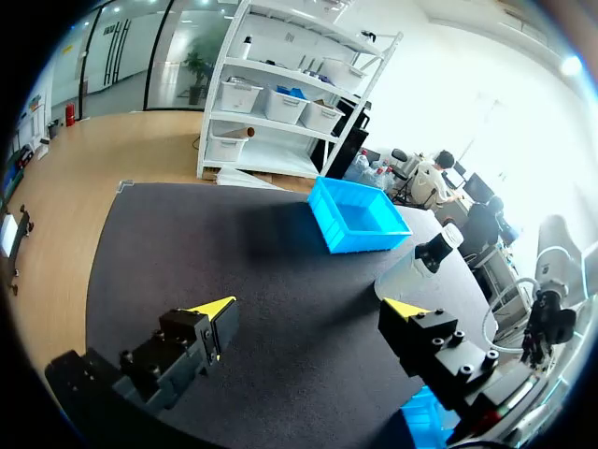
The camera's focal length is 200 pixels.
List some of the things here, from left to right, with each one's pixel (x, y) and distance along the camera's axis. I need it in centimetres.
- white plastic bin: [219, 148], 130.0 cm
- white plastic bin: [236, 96], 106.1 cm
- white metal shelf: [255, 118], 120.3 cm
- white metal shelf: [256, 155], 162.0 cm
- white metal shelf: [258, 65], 94.8 cm
- white plastic bin: [288, 108], 121.8 cm
- white plastic bin: [316, 116], 133.6 cm
- white plastic bin: [345, 76], 112.0 cm
- blue plastic bin: [351, 217], 51.1 cm
- clear bottle: [360, 163], 195.5 cm
- black office chair: [400, 155], 212.3 cm
- white bottle: [421, 263], 29.0 cm
- computer monitor: [453, 179], 221.2 cm

